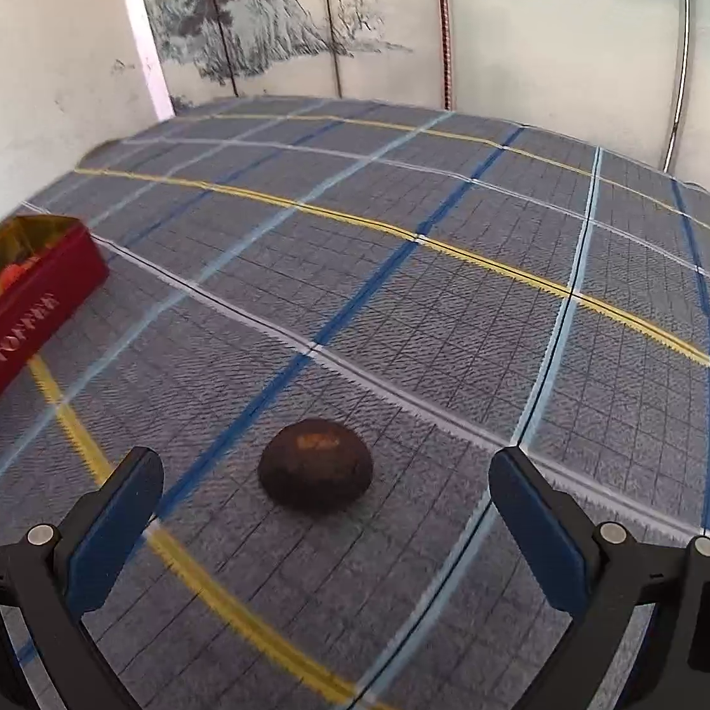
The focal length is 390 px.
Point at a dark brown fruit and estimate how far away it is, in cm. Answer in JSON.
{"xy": [316, 466], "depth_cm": 12.2}
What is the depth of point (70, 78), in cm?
117.9
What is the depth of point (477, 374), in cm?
16.8
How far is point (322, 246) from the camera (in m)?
0.252
